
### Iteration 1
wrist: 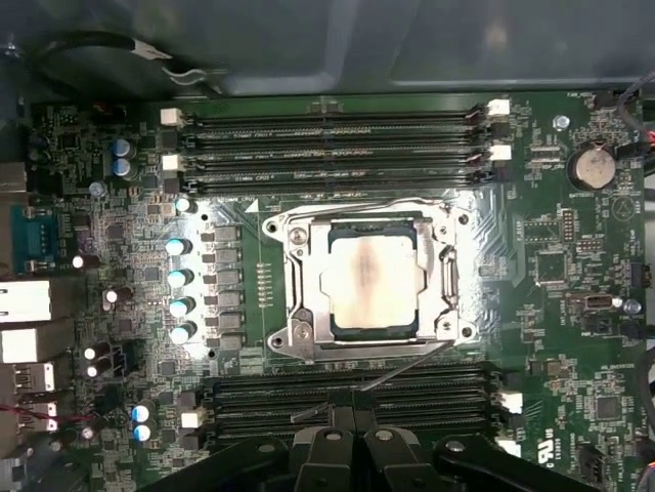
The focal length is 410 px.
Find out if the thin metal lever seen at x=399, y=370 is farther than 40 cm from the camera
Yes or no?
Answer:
no
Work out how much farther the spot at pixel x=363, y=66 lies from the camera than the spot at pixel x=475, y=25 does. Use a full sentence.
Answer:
The spot at pixel x=363, y=66 is farther from the camera than the spot at pixel x=475, y=25 by 3.1 cm.
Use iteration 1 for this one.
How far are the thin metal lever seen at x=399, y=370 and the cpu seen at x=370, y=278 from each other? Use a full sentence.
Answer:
Between the thin metal lever seen at x=399, y=370 and the cpu seen at x=370, y=278, the distance is 5.0 cm.
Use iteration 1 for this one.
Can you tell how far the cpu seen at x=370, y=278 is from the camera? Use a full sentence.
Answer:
Measured from the camera, the cpu seen at x=370, y=278 is 19.4 cm away.

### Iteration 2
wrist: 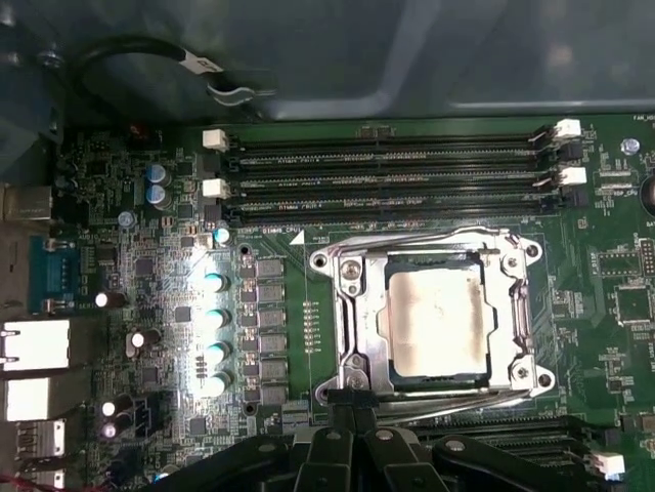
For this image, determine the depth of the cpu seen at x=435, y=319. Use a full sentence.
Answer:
In this image, the depth of the cpu seen at x=435, y=319 is roughly 16.9 cm.
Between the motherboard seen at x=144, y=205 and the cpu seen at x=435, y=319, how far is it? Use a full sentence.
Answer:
A straight line from the cpu seen at x=435, y=319 to the motherboard seen at x=144, y=205 would be 13.4 cm long.
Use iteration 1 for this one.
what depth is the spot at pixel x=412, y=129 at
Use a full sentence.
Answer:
The scene depth at the spot at pixel x=412, y=129 is 20.0 cm.
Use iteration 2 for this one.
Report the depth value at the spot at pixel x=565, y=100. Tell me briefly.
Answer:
The depth of the spot at pixel x=565, y=100 is 18.0 cm.
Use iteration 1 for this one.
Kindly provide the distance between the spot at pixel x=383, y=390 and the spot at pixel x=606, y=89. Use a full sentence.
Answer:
The spot at pixel x=383, y=390 and the spot at pixel x=606, y=89 are 19.0 cm apart.
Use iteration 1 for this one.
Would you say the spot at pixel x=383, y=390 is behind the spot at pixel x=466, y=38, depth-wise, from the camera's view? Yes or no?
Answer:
yes
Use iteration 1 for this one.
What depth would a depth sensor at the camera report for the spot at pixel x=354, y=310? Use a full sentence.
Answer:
The spot at pixel x=354, y=310 appears at a camera distance of 19.4 cm.
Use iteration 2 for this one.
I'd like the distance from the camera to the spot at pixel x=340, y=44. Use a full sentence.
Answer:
As far as I can tell, the spot at pixel x=340, y=44 is 13.7 cm from the camera.
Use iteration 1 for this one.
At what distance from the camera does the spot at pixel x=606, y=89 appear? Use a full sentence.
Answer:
The range from the camera to the spot at pixel x=606, y=89 is 20.4 cm.
